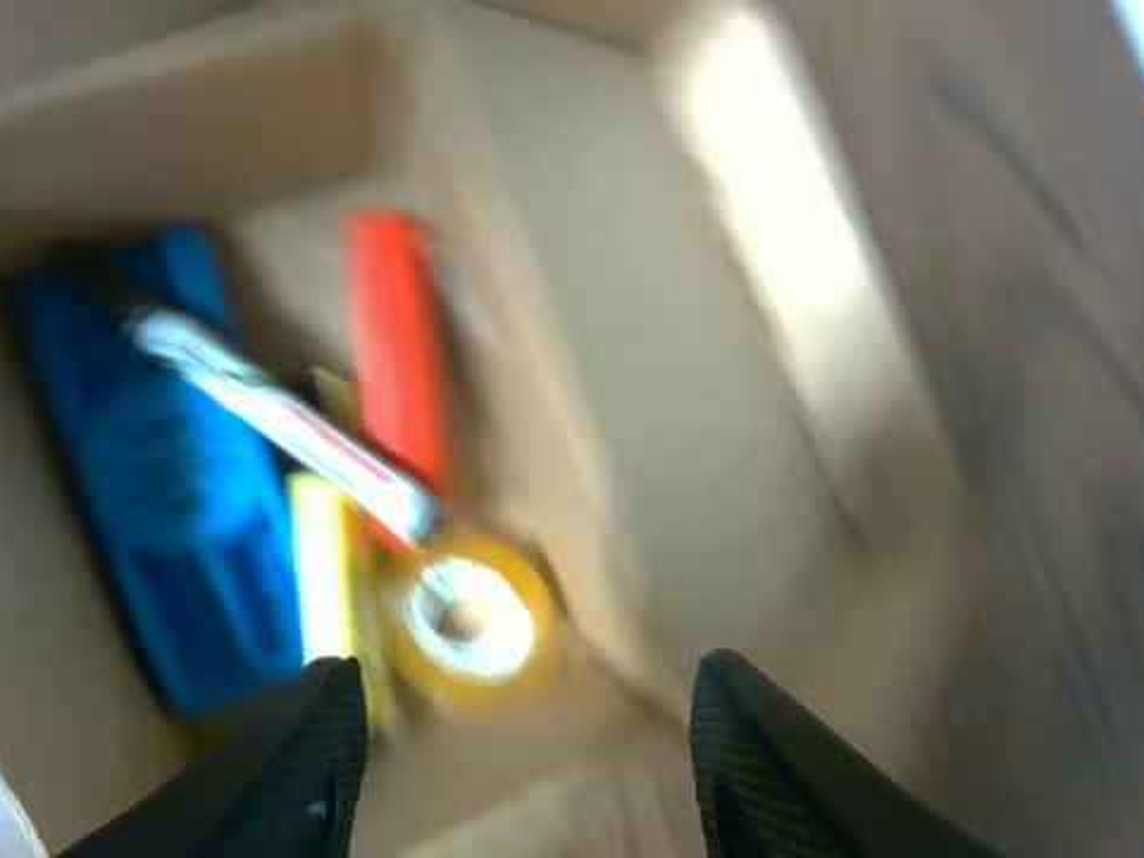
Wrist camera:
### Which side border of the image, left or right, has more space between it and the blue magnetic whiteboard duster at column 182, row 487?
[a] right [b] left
[a]

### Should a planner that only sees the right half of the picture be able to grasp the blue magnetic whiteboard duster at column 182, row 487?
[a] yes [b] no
[b]

